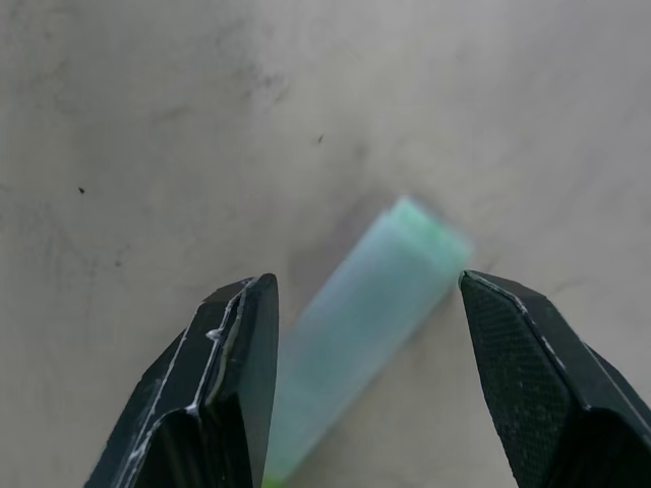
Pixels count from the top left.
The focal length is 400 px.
From the camera, the surface at <58, 267> is more distant than the surface at <518, 142> by 0.021 metres.
Looking through the camera, the surface at <23, 95> is about 0.119 metres away.
The camera is separated from the surface at <41, 255> by 0.122 metres.
